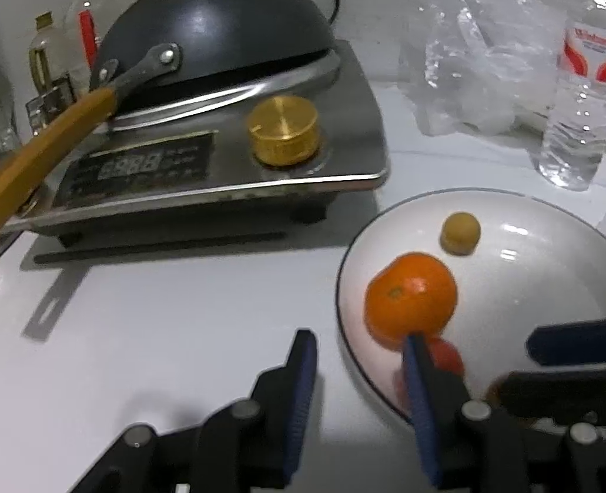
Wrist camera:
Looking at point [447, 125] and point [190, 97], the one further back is point [447, 125].
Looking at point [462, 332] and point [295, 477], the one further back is point [462, 332].
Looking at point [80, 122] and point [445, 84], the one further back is point [445, 84].
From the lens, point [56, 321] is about twenty-two centimetres away.
